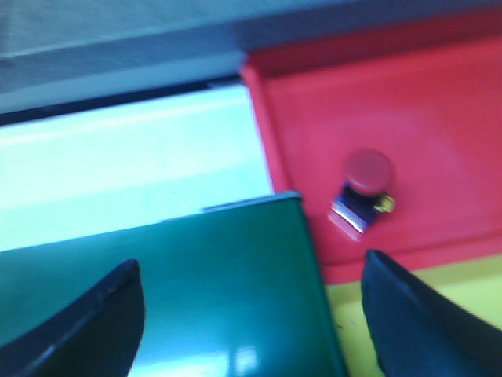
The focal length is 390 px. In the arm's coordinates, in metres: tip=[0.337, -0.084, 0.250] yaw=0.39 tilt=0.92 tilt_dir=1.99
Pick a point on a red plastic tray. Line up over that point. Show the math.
Red plastic tray: at (410, 92)
Where the gripper would land: (270, 359)
Offset right in the picture ≈ 0.161 m
Offset up in the picture ≈ 0.266 m
Picture right, in the arm's axes = (cos(yaw), sin(yaw)) = (cos(0.39), sin(0.39)) = (0.925, 0.380)
Picture up, in the arm's axes = (-sin(yaw), cos(yaw)) = (-0.380, 0.925)
Move = offset right × picture right + offset up × picture up = 0.161 × (0.925, 0.380) + 0.266 × (-0.380, 0.925) = (0.048, 0.307) m
Target = tip + move = (0.337, -0.084) + (0.048, 0.307) = (0.385, 0.223) m
Length of the move = √(0.048² + 0.307²) = 0.311 m
Lined up before the move (within 0.02 m)? 0.311 ≥ 0.02, so no
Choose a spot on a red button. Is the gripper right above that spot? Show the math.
Red button: at (369, 168)
Where the gripper would land: (270, 359)
Offset right in the picture ≈ 0.082 m
Offset up in the picture ≈ 0.128 m
Picture right, in the arm's axes = (cos(yaw), sin(yaw)) = (cos(0.39), sin(0.39)) = (0.925, 0.380)
Picture up, in the arm's axes = (-sin(yaw), cos(yaw)) = (-0.380, 0.925)
Move = offset right × picture right + offset up × picture up = 0.082 × (0.925, 0.380) + 0.128 × (-0.380, 0.925) = (0.027, 0.150) m
Target = tip + move = (0.337, -0.084) + (0.027, 0.150) = (0.364, 0.066) m
Length of the move = √(0.027² + 0.150²) = 0.152 m
Lined up (within 0.02 m)? 0.152 ≥ 0.02, so no
